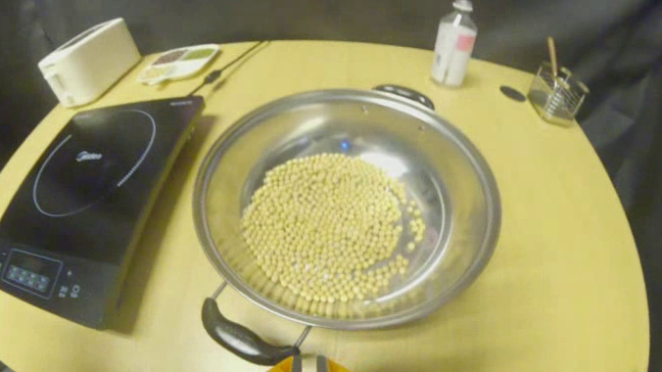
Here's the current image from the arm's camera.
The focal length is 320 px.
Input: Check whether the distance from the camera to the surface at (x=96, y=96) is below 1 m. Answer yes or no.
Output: yes
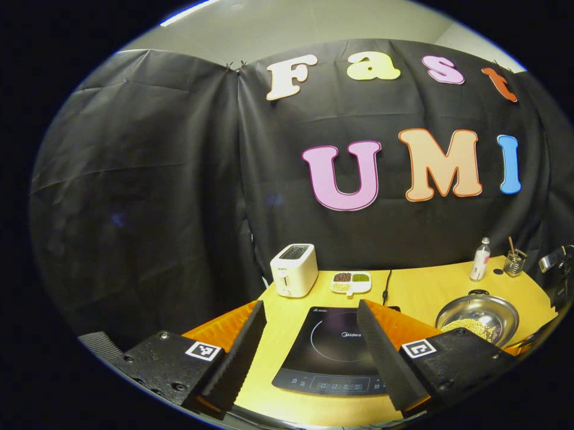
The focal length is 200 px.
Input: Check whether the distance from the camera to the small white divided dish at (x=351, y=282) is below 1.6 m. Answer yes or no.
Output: yes
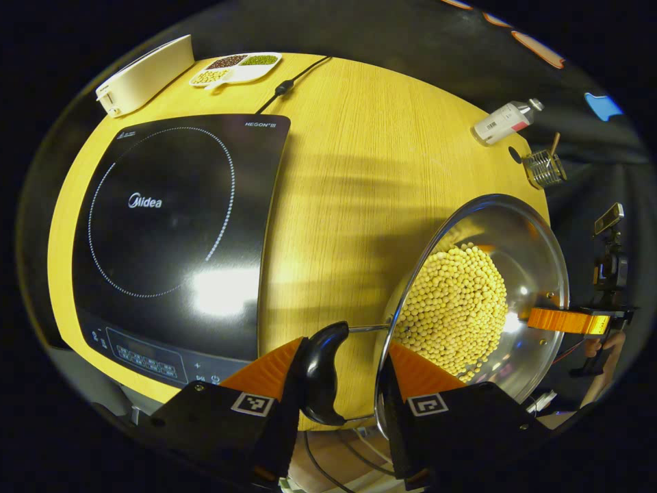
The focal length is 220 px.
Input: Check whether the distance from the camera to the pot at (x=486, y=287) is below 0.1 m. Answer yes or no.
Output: no
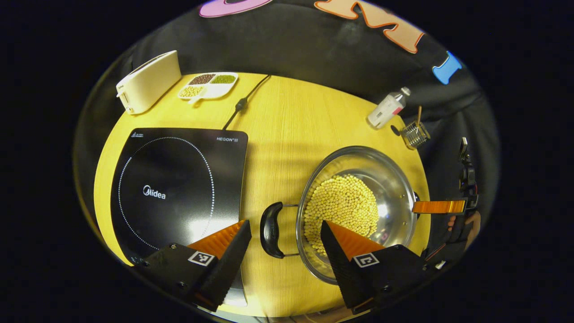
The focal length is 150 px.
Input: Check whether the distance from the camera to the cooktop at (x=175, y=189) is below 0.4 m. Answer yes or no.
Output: yes
